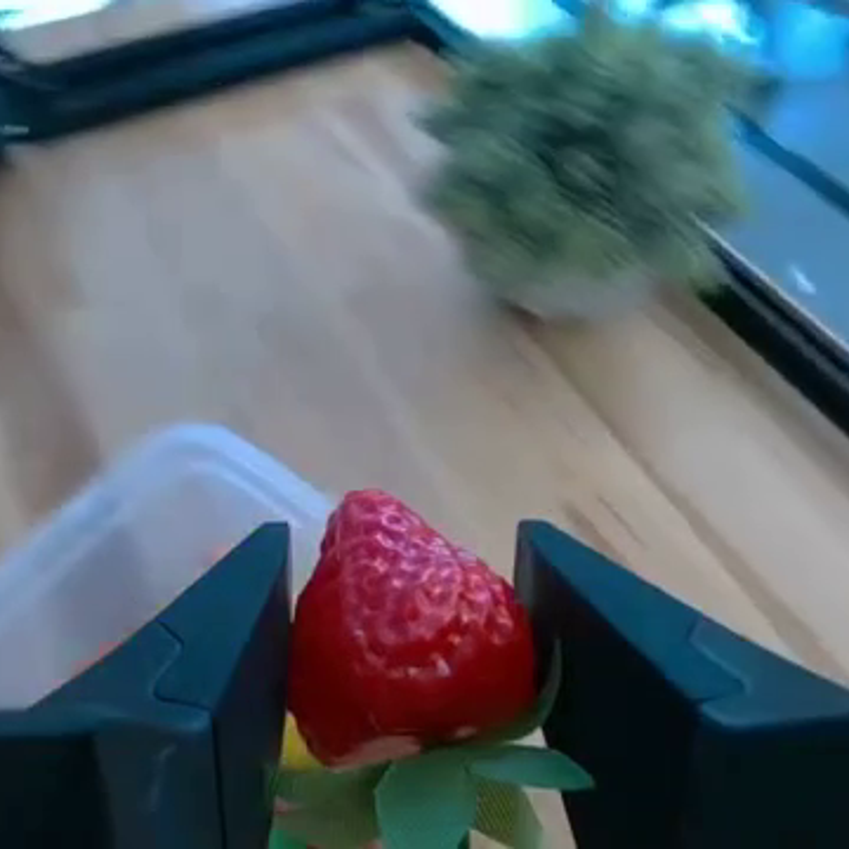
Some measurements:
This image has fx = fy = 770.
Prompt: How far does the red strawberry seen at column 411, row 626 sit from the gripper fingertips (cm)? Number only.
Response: 2.2

